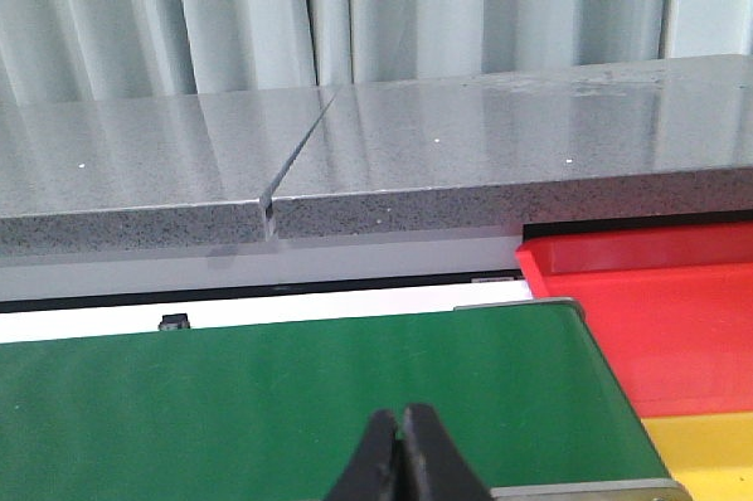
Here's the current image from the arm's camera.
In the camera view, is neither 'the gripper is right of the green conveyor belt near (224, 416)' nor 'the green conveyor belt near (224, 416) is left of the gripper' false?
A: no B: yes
B
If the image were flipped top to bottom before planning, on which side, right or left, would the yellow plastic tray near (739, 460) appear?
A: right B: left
A
